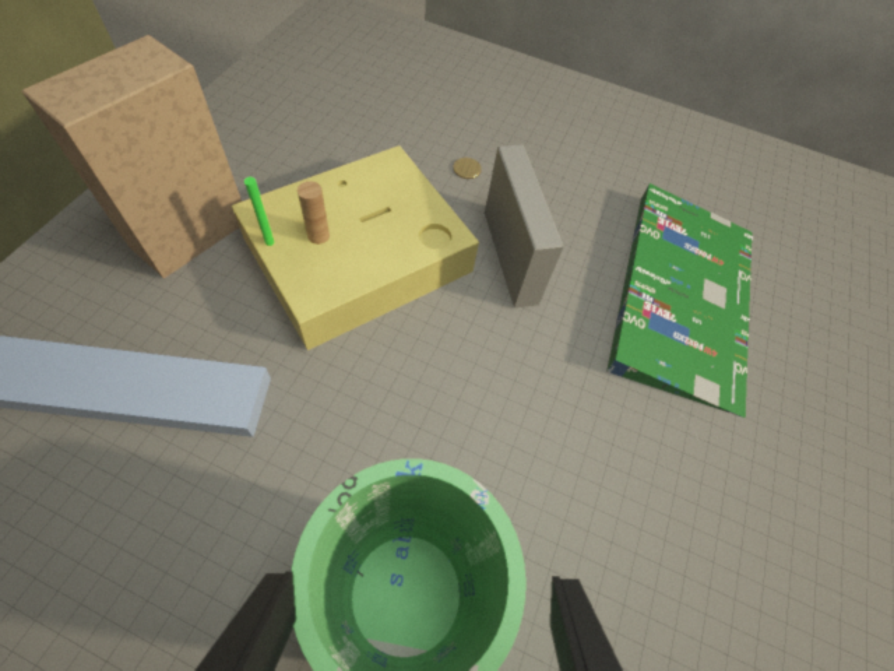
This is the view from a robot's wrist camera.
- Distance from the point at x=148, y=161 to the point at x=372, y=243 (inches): 4
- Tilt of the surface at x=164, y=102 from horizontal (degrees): 90
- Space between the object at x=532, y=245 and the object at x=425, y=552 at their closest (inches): 5
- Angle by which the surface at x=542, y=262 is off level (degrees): 90
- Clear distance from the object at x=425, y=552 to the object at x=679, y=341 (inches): 5
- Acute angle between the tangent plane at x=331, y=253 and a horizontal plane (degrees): 0
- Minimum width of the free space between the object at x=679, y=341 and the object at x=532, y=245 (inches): 2
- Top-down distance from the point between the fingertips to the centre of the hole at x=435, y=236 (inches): 7
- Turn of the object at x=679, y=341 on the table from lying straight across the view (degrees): 71
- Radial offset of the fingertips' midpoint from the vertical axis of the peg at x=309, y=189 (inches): 8
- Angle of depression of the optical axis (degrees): 60
